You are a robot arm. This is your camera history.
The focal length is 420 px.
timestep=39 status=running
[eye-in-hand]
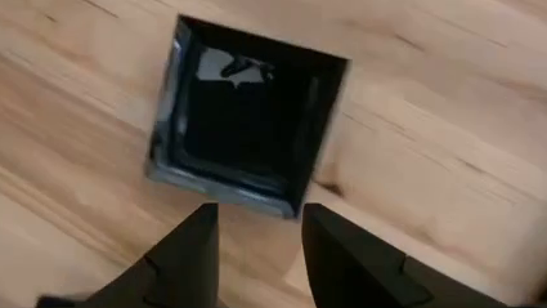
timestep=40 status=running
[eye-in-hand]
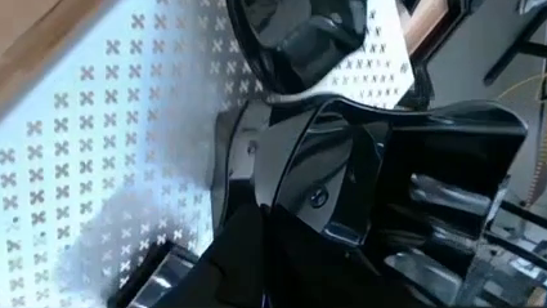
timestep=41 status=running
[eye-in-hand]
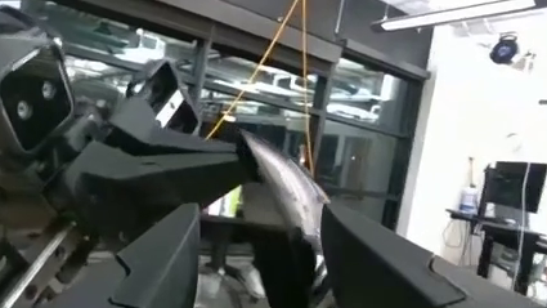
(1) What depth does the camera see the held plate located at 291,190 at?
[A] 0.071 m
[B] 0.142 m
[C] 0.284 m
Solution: B
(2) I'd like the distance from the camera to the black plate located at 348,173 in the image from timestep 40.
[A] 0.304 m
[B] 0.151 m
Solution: B
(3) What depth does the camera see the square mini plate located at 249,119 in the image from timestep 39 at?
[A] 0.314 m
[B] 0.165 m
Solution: B
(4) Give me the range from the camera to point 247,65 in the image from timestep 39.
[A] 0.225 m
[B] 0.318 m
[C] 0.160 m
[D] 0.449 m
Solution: C
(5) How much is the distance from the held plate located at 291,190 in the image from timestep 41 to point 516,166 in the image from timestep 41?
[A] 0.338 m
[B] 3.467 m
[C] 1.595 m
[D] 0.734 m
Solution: B
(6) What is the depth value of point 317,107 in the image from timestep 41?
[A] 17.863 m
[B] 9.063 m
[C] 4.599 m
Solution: C
